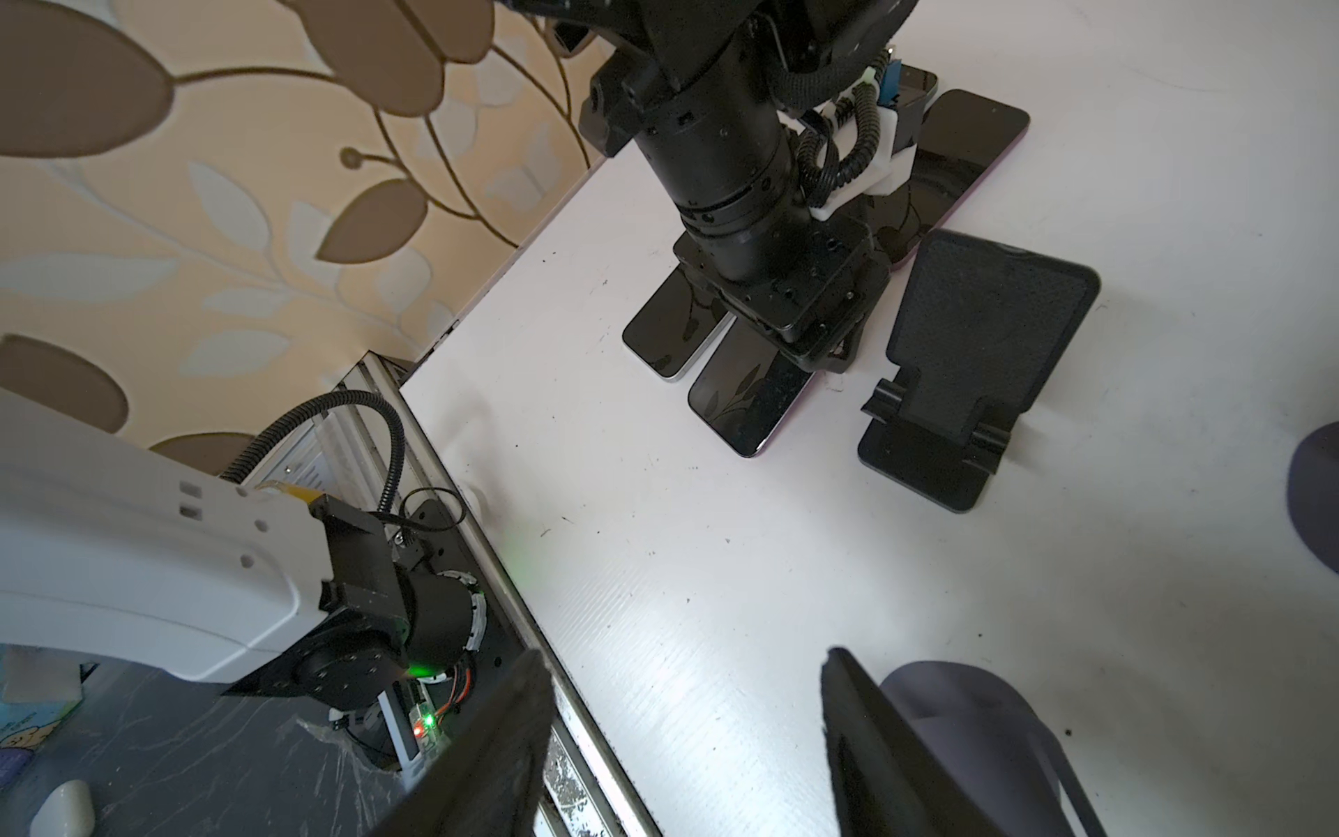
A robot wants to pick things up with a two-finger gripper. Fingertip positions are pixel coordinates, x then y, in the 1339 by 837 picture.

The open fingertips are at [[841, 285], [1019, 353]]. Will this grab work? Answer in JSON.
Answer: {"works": false, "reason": "slips"}

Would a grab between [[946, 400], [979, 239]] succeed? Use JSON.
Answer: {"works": true}

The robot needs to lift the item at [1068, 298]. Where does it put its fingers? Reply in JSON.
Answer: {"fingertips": [[899, 273], [1092, 352]]}

